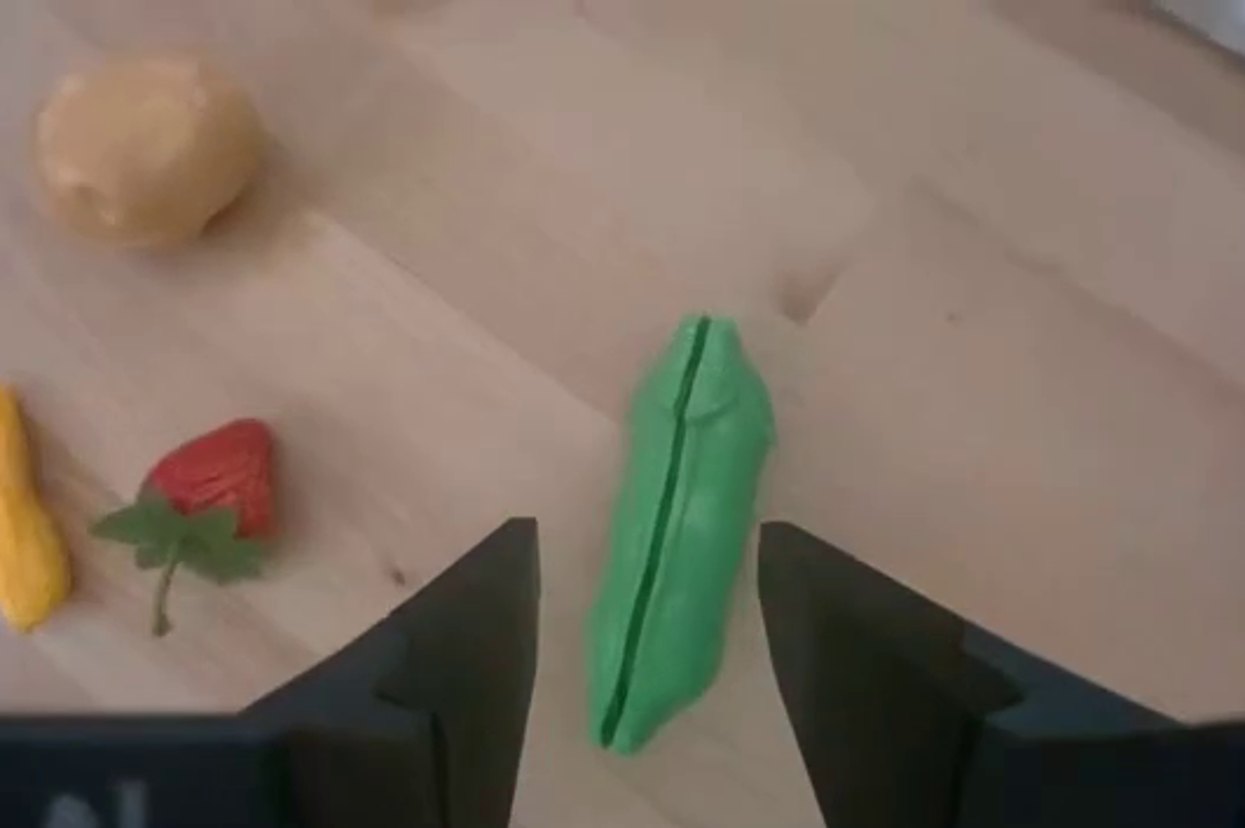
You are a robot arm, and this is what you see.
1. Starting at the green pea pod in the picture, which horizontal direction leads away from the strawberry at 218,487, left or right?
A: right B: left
A: right
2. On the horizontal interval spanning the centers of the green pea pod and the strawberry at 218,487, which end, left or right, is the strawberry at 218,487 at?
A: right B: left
B: left
